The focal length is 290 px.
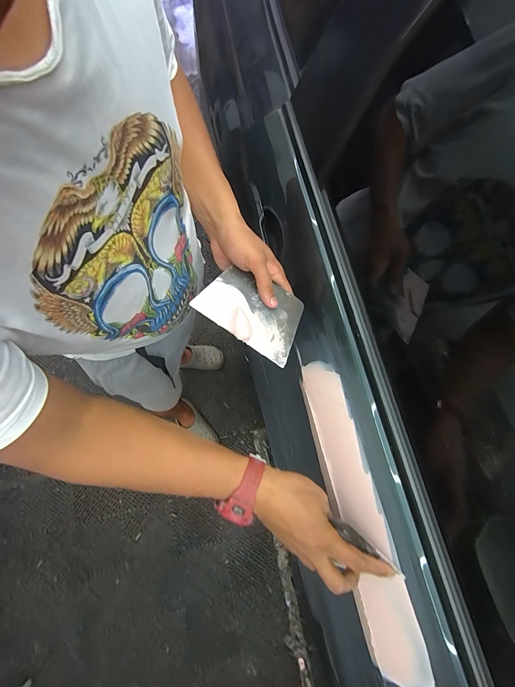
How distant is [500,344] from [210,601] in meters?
1.39

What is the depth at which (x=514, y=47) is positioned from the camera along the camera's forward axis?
1.195ft

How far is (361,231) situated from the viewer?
1.918 ft

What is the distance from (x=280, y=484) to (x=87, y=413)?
232 millimetres

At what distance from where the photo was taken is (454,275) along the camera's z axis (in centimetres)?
47.7

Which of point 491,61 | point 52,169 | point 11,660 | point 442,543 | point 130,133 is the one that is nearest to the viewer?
point 52,169

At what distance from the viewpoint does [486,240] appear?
44.6 centimetres

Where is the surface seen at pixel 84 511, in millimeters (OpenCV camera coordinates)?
(-759, 736, 1270)

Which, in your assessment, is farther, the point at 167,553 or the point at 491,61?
the point at 167,553

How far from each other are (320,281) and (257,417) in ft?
3.33

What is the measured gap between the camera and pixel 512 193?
1.332 ft

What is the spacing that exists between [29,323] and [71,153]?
13.4cm

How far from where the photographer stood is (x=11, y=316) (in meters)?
0.22

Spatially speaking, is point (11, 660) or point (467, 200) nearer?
point (467, 200)

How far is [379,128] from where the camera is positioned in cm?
47.2

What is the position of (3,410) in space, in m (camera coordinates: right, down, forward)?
(-0.197, 0.052, 0.225)

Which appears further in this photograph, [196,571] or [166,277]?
[196,571]

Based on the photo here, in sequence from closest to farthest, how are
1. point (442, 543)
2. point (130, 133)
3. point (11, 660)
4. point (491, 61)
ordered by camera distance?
point (130, 133) → point (442, 543) → point (491, 61) → point (11, 660)

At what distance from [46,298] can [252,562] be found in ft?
4.55

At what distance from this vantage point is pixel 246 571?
3.987 feet

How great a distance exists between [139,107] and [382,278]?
1.261 feet

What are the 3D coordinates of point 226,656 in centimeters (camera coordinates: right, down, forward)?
(-11.9, 121.8, 112.8)

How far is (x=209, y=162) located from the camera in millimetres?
395
